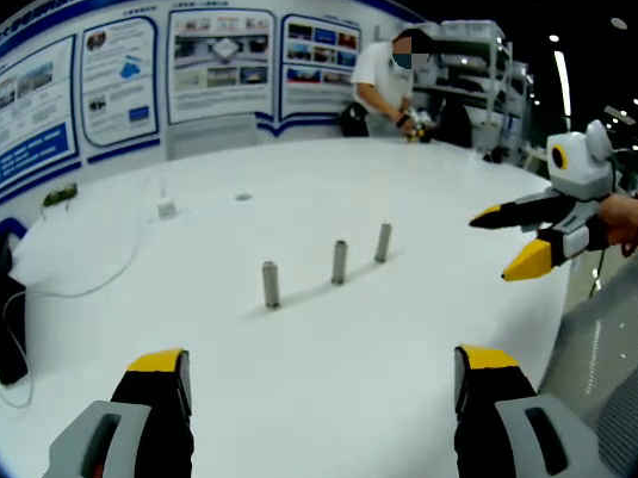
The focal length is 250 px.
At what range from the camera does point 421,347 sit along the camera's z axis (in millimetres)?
225

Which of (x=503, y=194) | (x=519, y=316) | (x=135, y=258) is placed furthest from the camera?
(x=503, y=194)

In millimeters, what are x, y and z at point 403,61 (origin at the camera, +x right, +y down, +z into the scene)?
(504, -1048, 1168)

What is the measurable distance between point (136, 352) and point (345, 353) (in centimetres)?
21.6

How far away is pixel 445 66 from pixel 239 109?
10.408ft

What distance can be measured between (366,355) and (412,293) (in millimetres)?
111

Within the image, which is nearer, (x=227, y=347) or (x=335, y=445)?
(x=335, y=445)

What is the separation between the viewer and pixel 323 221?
1.479 ft

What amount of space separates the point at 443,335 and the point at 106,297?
423mm

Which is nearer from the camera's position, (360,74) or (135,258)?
(135,258)

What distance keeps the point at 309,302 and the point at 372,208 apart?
0.958 ft

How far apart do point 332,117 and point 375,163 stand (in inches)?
77.59

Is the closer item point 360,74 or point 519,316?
point 519,316

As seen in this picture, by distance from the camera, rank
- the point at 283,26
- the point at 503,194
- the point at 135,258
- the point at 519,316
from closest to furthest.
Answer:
the point at 519,316 < the point at 135,258 < the point at 503,194 < the point at 283,26

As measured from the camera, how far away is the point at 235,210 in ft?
1.573

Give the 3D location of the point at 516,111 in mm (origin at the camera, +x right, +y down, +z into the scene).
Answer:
(2563, -1624, 2201)

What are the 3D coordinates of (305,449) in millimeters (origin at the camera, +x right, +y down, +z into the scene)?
(-10, 158, 140)

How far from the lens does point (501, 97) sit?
2084 millimetres

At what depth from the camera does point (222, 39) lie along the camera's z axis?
4.948ft

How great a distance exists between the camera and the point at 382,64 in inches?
48.85

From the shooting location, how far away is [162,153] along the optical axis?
174.0cm

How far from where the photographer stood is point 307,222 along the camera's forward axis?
0.445 metres

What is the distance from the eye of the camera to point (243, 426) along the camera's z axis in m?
0.153
